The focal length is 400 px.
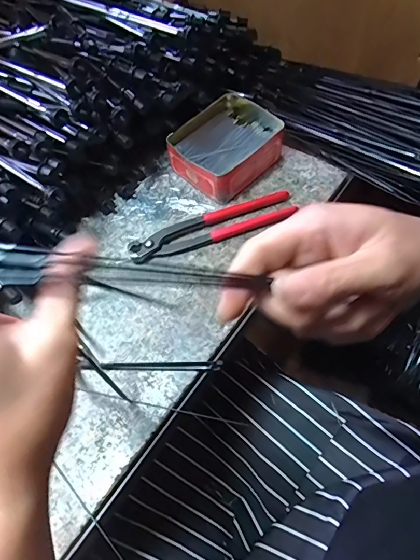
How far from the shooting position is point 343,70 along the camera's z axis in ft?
1.99

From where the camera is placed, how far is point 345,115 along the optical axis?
1.735 ft

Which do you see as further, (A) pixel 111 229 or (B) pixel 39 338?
(A) pixel 111 229

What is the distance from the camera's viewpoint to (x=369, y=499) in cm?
38.8

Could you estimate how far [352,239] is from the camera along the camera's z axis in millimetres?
199

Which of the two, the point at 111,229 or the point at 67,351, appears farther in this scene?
the point at 111,229

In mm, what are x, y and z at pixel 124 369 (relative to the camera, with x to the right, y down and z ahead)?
(-84, 87, 393)

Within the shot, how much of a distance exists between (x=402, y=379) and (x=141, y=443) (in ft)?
2.80

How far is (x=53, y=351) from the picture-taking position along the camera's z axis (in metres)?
0.17

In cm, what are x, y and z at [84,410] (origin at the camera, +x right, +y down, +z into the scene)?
(-11.8, 12.3, 37.9)

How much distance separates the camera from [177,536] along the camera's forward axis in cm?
46.4

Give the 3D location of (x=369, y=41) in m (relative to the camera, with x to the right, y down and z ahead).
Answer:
(0.217, -0.324, 0.547)

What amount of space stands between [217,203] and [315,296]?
316 mm

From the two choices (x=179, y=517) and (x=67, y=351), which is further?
(x=179, y=517)

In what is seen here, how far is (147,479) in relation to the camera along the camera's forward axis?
19.84 inches

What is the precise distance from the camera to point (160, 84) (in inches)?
17.77

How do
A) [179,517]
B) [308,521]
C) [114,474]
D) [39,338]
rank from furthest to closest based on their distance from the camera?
[179,517] > [308,521] > [114,474] > [39,338]

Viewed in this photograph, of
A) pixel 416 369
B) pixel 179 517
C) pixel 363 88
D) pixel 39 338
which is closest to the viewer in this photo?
pixel 39 338

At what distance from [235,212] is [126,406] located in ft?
0.81

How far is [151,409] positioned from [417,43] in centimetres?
54.4

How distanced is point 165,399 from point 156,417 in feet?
0.06

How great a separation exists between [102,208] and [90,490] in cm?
30.3

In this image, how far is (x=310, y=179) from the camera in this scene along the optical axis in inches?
19.66
